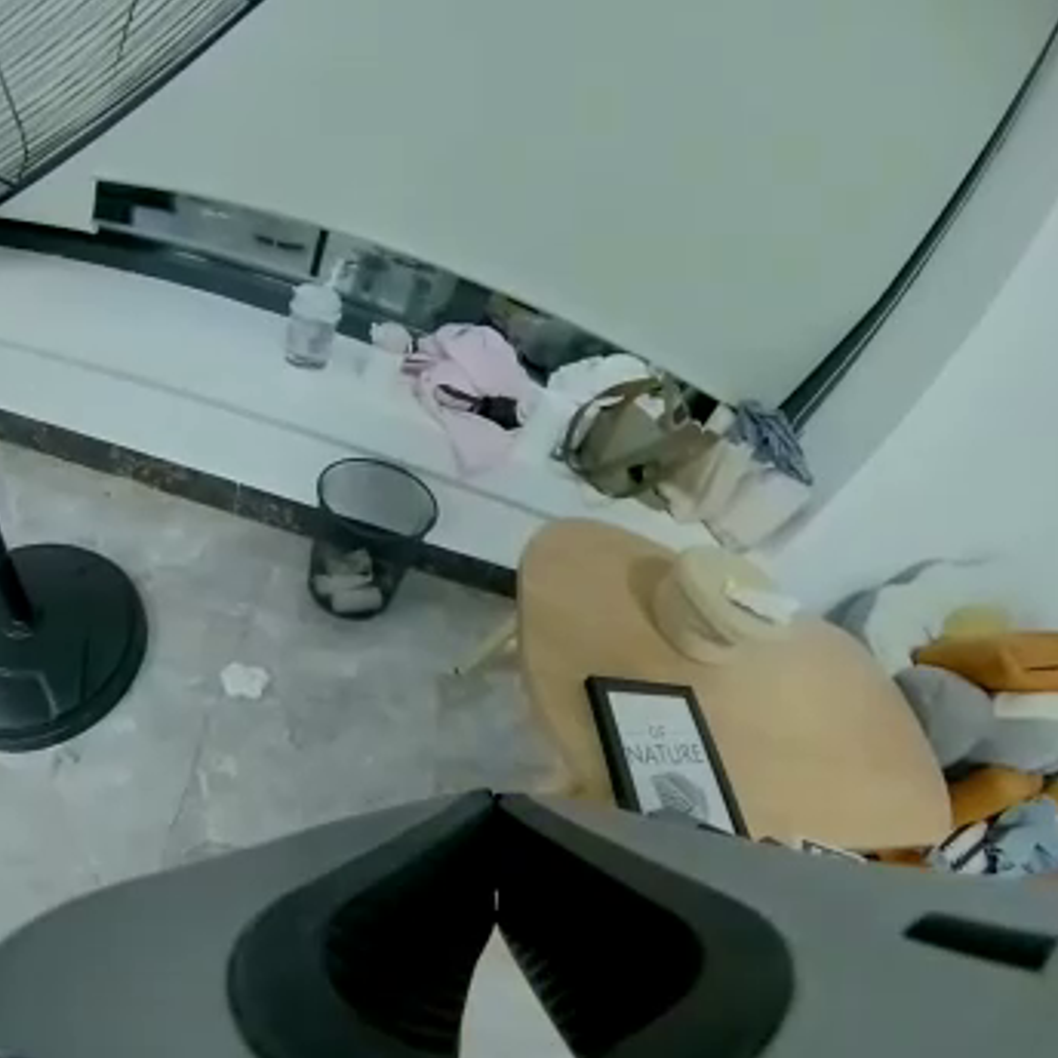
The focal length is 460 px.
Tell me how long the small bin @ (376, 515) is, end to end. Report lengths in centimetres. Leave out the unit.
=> 32.0
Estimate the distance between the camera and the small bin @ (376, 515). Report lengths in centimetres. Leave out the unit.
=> 94.8
